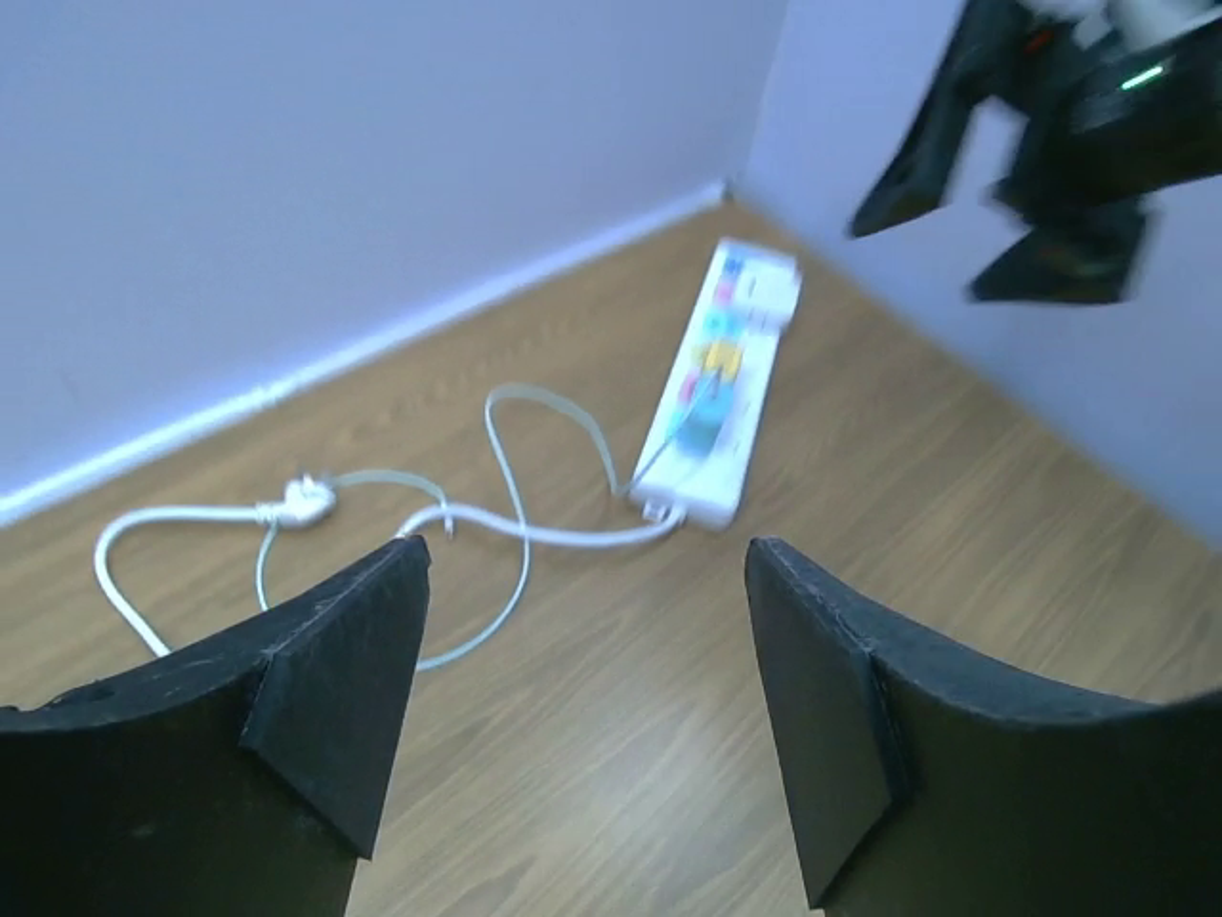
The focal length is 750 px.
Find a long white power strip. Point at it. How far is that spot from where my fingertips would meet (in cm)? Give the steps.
Where the fingertips would meet: pixel (587, 550), depth ≈ 14.9 cm
Long white power strip: pixel (715, 392), depth ≈ 54.8 cm
Forward = object depth − fingertip depth = 54.8 − 14.9 = 39.9 cm
Right of the fingertips ≈ 7.8 cm
Down from the fingertips ≈ -7.2 cm
Straight-line distance = √(forward² + right² + down²) = √(39.9² + 7.8² + (-7.2)²) = 41.3 cm
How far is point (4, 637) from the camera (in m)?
0.452
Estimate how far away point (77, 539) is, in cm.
49.5
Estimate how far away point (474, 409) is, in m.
0.600
